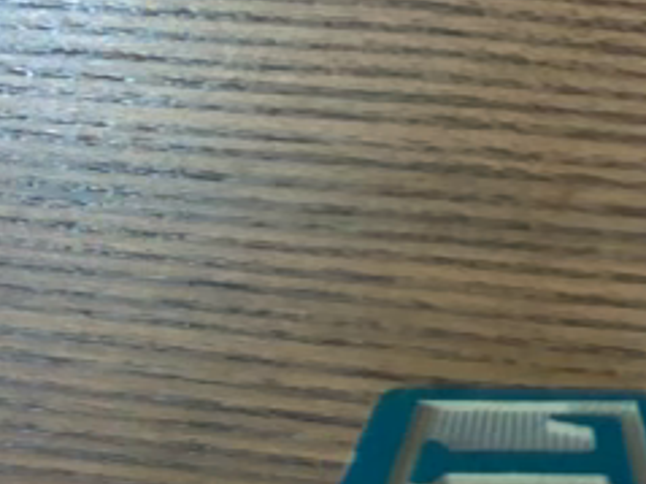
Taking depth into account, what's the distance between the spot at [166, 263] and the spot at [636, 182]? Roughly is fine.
About 52 mm
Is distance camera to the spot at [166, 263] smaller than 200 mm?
Yes
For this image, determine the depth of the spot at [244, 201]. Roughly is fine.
About 99 mm
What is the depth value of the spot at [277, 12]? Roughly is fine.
About 95 mm
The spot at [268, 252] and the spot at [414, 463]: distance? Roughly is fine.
About 30 mm
